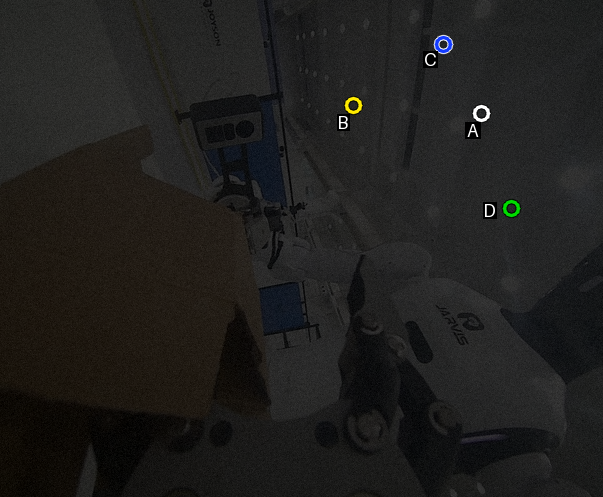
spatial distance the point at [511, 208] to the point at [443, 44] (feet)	9.3
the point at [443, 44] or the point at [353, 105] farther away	point at [353, 105]
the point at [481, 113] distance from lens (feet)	12.7
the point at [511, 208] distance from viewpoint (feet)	12.3
